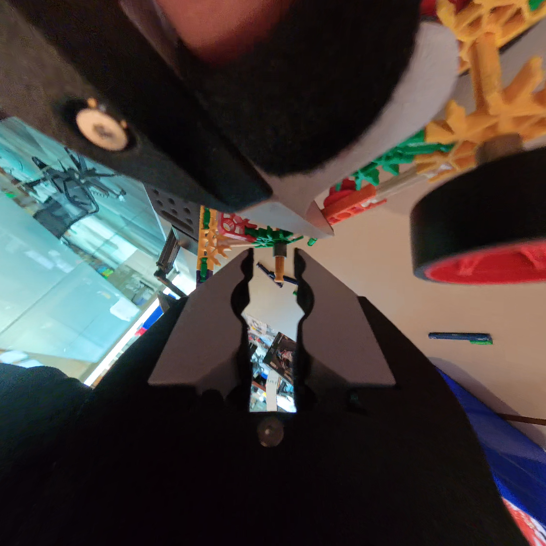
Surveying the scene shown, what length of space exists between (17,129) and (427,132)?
15.086 ft

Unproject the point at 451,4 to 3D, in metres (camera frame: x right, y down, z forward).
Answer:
(0.049, -0.074, 0.063)

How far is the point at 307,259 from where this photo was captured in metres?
0.118

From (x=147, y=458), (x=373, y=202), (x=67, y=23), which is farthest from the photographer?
(x=373, y=202)

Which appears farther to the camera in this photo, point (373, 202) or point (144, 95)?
point (373, 202)

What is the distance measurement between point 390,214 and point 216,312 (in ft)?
0.511

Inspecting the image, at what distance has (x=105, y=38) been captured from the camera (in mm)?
28

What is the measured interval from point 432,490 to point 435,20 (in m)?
0.117

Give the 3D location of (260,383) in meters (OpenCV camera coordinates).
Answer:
(-0.148, 1.263, 2.613)

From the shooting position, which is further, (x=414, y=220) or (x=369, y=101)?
(x=414, y=220)

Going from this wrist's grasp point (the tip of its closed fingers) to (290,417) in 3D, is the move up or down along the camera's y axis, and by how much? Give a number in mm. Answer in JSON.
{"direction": "down", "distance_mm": 47}

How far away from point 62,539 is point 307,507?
4.0cm

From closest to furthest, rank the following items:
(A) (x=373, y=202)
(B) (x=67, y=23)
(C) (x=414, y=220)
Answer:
(B) (x=67, y=23), (C) (x=414, y=220), (A) (x=373, y=202)

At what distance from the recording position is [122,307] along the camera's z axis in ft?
11.461

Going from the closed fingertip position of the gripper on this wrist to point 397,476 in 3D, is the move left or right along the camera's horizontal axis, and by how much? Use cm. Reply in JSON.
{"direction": "right", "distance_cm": 2.3}

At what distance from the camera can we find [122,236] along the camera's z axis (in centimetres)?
404.5

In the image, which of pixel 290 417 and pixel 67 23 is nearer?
pixel 67 23

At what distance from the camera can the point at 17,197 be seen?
7.295 ft

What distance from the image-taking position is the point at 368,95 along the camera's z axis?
0.107 ft

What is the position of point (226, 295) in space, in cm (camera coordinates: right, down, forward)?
(-1.9, 0.9, 9.3)

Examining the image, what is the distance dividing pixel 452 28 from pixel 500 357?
0.302 meters

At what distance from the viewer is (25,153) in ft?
10.667

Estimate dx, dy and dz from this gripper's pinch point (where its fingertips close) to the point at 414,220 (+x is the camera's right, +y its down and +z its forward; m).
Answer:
(0.040, 0.000, -0.087)

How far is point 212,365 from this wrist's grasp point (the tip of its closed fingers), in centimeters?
9.7

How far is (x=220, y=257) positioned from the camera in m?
0.393

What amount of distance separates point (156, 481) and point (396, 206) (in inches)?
7.49

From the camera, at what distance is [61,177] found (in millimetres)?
2504
